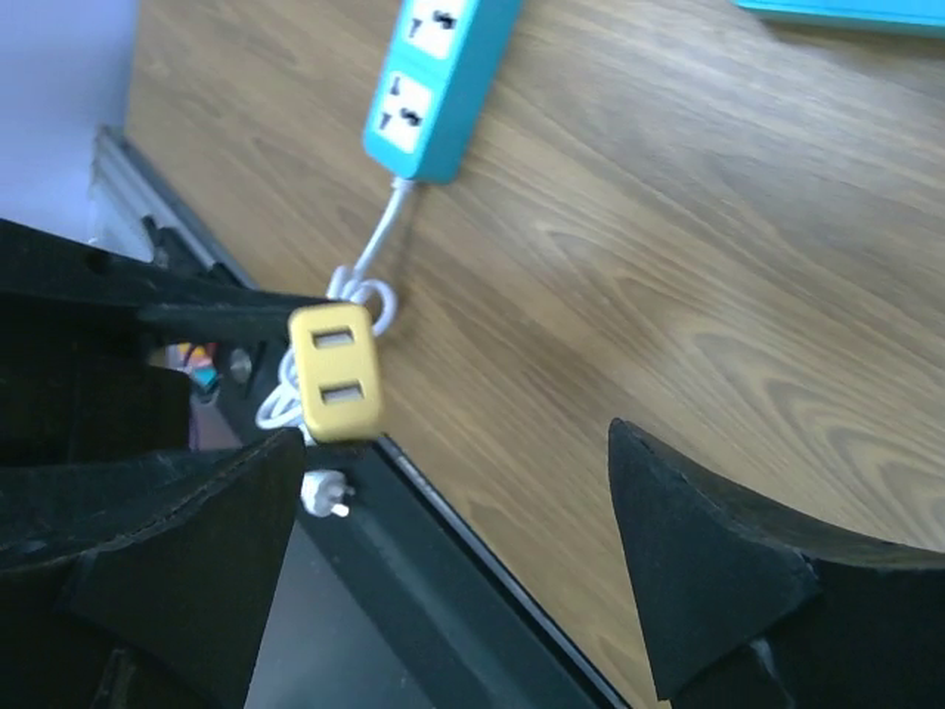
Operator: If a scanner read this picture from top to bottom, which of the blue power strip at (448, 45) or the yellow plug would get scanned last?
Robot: the yellow plug
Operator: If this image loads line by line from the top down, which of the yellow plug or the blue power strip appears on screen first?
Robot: the blue power strip
